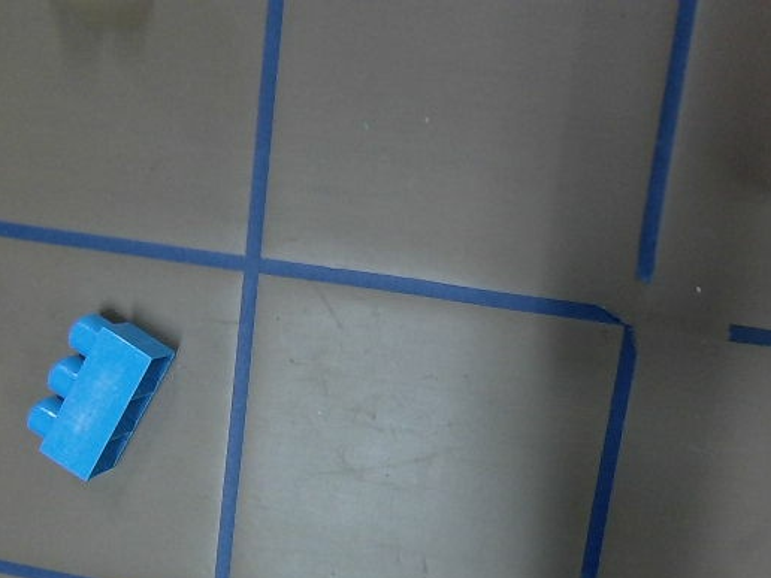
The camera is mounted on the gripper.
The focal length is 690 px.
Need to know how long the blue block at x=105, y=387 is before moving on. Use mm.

Around 99 mm

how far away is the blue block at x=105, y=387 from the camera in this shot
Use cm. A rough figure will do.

Around 43 cm

